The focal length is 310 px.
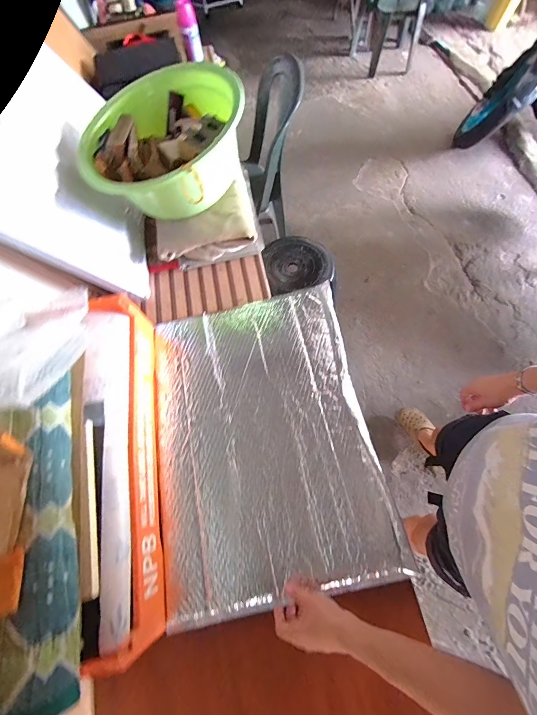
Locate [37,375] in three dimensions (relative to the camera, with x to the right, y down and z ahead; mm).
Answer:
(-342, 27, 463)

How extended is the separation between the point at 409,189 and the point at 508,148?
2.444 feet

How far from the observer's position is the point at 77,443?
1.685ft

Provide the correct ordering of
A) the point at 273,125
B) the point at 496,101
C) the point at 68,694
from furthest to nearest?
the point at 496,101 > the point at 273,125 > the point at 68,694

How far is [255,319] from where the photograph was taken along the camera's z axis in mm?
768

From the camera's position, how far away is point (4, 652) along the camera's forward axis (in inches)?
15.16

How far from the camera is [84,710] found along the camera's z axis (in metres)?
0.506

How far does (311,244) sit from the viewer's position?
109.8cm

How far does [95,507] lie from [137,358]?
301mm

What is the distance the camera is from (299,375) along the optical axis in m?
0.702

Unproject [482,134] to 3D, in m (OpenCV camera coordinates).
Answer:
(1.333, -1.395, 1.956)

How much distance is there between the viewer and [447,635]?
110.8cm

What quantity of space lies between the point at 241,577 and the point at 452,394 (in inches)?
49.06

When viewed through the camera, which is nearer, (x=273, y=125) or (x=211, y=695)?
(x=211, y=695)

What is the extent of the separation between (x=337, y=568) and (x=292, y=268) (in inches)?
33.82

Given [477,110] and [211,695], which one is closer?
[211,695]

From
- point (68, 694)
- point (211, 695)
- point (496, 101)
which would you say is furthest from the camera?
point (496, 101)

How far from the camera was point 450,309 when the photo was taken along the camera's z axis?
1.601 m

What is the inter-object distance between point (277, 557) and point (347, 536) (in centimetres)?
13.3

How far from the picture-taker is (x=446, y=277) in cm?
170.1

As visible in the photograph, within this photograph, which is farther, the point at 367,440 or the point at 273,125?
the point at 273,125

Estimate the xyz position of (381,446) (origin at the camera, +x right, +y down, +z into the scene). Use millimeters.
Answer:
(489, 386, 1358)

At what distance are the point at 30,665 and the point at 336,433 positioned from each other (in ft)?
1.793
